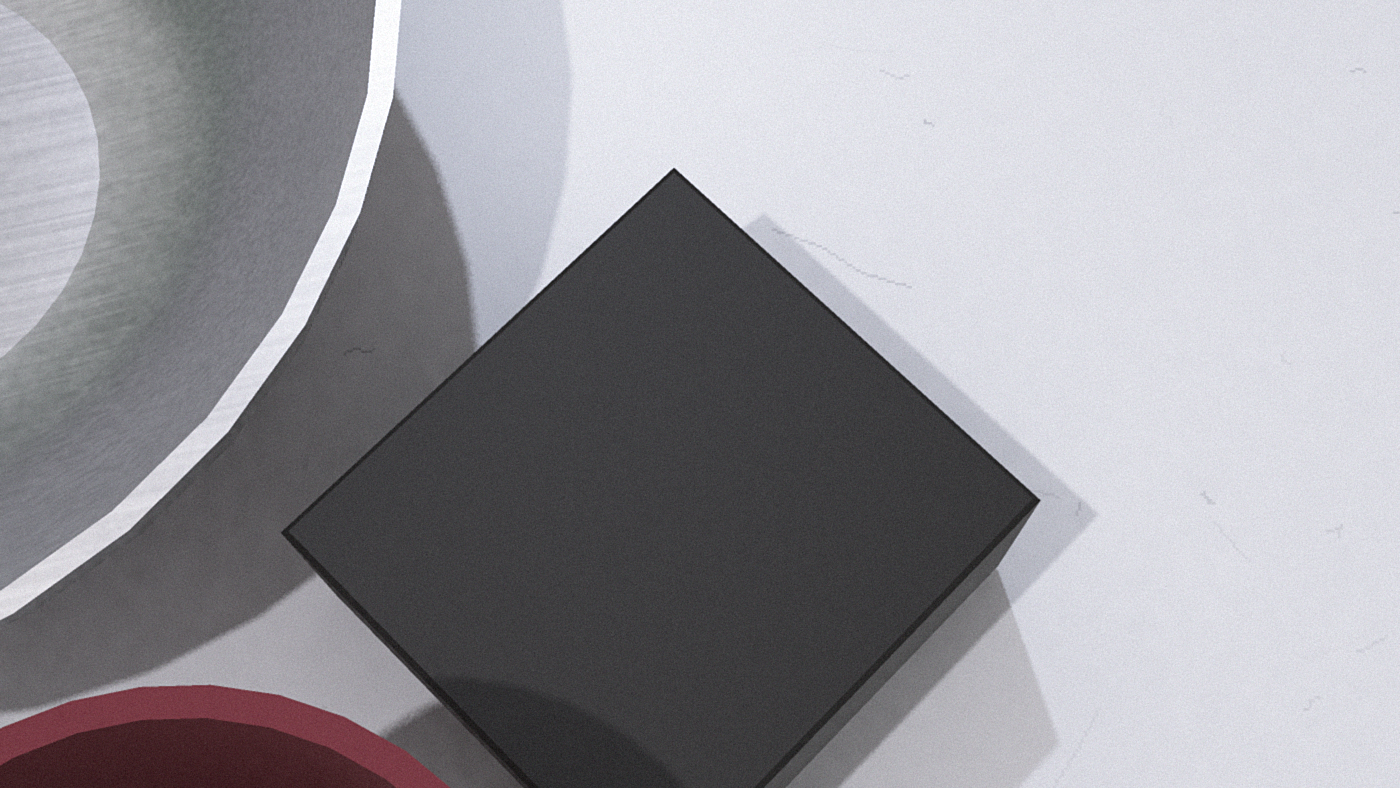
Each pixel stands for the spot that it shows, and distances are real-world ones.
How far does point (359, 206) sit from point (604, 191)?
6.5cm

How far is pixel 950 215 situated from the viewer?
286 millimetres

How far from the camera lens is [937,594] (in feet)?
0.756

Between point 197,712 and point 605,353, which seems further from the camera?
point 605,353

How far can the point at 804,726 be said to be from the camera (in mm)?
226

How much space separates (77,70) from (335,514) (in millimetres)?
97

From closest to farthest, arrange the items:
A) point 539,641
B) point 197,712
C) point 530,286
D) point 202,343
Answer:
point 197,712 < point 539,641 < point 202,343 < point 530,286

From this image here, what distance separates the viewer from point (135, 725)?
17.6 cm

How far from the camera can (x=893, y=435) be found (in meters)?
0.236

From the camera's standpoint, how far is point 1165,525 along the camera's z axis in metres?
0.272

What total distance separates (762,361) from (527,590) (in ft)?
0.131

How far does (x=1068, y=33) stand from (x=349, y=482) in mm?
132

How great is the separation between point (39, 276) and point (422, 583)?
0.088m

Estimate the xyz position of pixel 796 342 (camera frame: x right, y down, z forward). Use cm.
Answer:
(1.2, -0.6, 24.0)

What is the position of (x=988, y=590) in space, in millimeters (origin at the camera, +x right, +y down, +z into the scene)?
(40, 27, 269)

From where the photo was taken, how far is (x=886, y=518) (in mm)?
233

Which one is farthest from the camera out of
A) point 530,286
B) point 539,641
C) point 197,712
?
point 530,286

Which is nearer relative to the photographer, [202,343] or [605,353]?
[605,353]

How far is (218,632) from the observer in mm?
268

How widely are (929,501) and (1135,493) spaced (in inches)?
2.04

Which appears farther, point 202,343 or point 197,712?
point 202,343

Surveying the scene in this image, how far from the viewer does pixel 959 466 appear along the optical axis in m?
0.235

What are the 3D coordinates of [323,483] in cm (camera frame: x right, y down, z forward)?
(-5.3, 1.3, 27.4)
